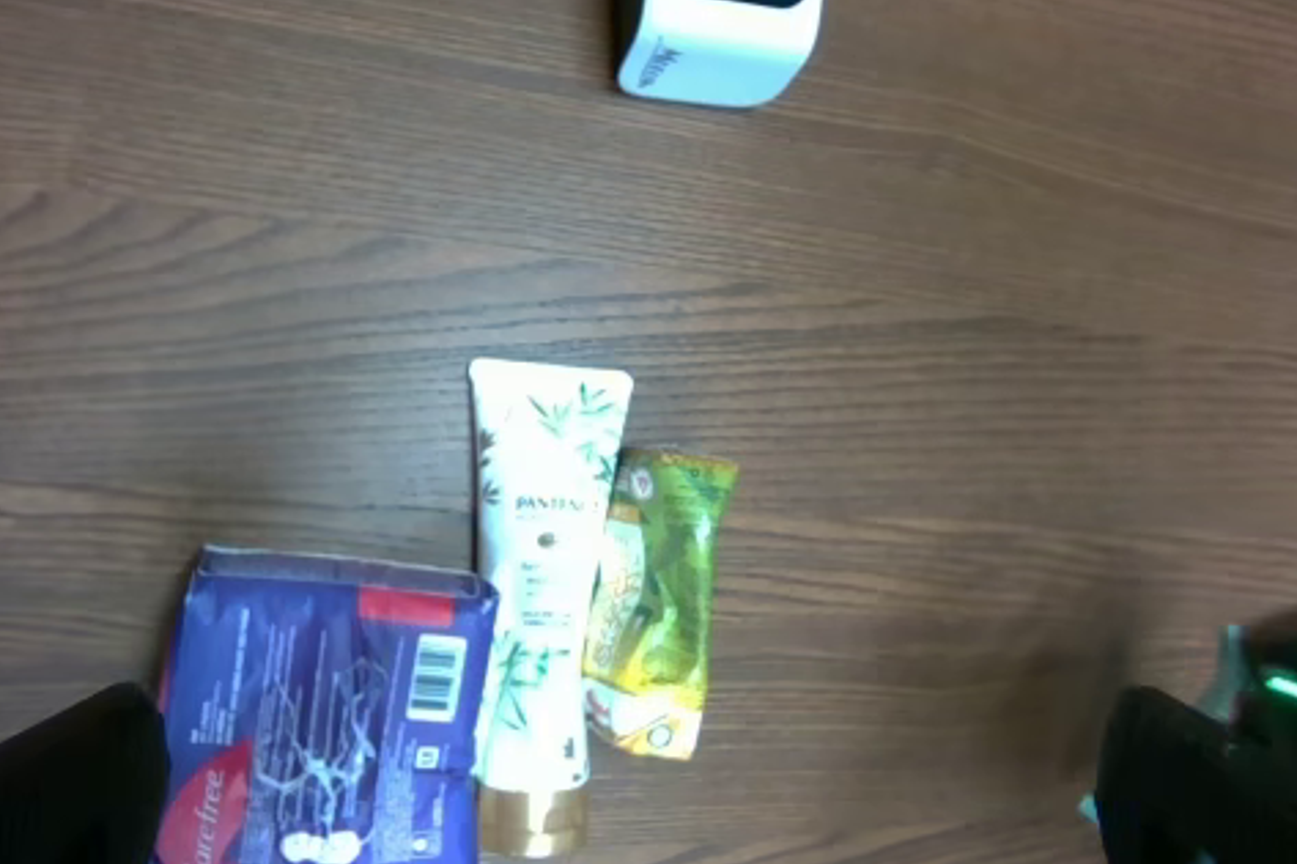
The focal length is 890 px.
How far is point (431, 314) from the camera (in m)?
0.416
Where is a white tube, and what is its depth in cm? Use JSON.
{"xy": [549, 407], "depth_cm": 41.3}
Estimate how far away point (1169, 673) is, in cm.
53.3
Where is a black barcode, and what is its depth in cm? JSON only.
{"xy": [440, 654], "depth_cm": 35.1}
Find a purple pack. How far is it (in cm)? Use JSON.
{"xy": [324, 667], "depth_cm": 33.6}
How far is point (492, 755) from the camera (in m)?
0.370
